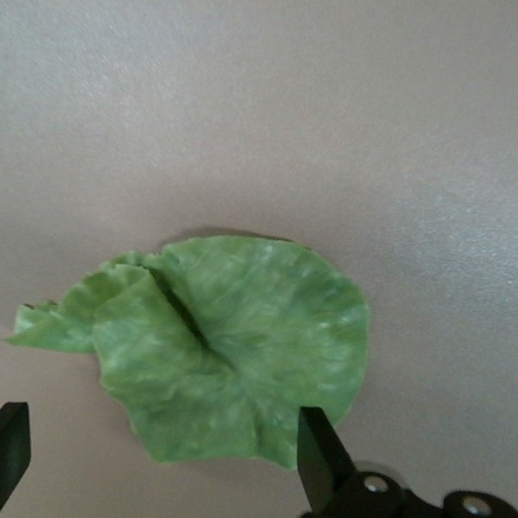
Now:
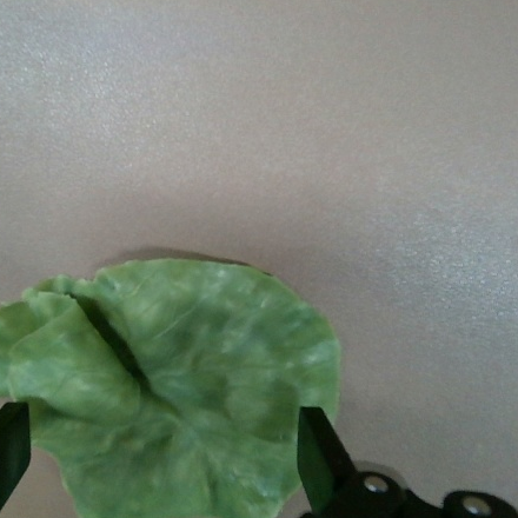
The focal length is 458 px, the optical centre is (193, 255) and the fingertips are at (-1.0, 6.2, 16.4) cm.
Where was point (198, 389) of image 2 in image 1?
[249, 346]
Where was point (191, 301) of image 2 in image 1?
[244, 272]
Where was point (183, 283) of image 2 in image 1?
[237, 256]
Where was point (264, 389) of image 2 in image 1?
[305, 345]
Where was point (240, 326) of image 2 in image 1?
[285, 293]
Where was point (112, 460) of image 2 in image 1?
[175, 406]
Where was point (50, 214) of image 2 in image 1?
[123, 199]
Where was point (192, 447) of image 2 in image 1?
[243, 395]
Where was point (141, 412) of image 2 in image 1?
[202, 364]
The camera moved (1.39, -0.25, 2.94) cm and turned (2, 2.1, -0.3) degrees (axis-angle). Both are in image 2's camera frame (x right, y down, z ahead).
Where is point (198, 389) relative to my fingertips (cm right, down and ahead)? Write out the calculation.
Same point in image 1: (249, 346)
Lens distortion: small
With the camera's turn undone = (249, 346) rotated by (-2, -2.1, 0.3) degrees = (232, 363)
Disparity in x = 232 - 198 = 34 px
Pixels from centre = 232 - 193 = 39 px
Depth = (focal length * move right - pixels from centre * move ahead) / disparity = (458 * 1.39 - 39 * 2.94) / 34 = (636.62 - 114.66) / 34 = 521.96 / 34 = 15.4 cm
Right of the camera = (x - centre x) * depth / focal length = (198 - 193) * 15.4 / 458 = 0.2 cm
Down from the camera = (y - centre y) * depth / focal length = (389 - 255) * 15.4 / 458 = 4.5 cm
From the fingertips = (right, down, depth) - fingertips = (0.2, 4.5, 15.4) - (-1.0, 6.2, 16.4) = (1.2, -1.7, -1.0) cm
Between the fingers? maybe
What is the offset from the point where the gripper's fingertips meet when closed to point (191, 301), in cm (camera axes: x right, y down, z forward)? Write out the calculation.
Same point in image 1: (244, 272)
Lens distortion: small
With the camera's turn undone = (244, 272) rotated by (-2, -2.1, 0.3) degrees = (227, 288)
Disparity in x = 227 - 191 = 36 px
Pixels from centre = 227 - 193 = 34 px
Depth = (focal length * move right - pixels from centre * move ahead) / disparity = (458 * 1.39 - 34 * 2.94) / 36 = (636.62 - 99.96) / 36 = 536.66 / 36 = 14.9 cm
Right of the camera = (x - centre x) * depth / focal length = (191 - 193) * 14.9 / 458 = -0.1 cm
Down from the camera = (y - centre y) * depth / focal length = (301 - 255) * 14.9 / 458 = 1.5 cm
From the fingertips = (right, down, depth) - fingertips = (-0.1, 1.5, 14.9) - (-1.0, 6.2, 16.4) = (0.9, -4.7, -1.5) cm
Between the fingers? no
